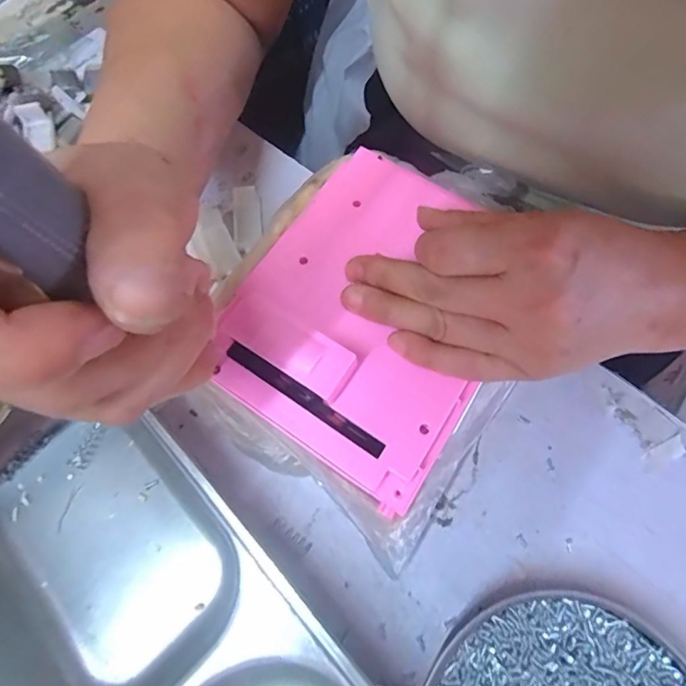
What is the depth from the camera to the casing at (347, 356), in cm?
24.5
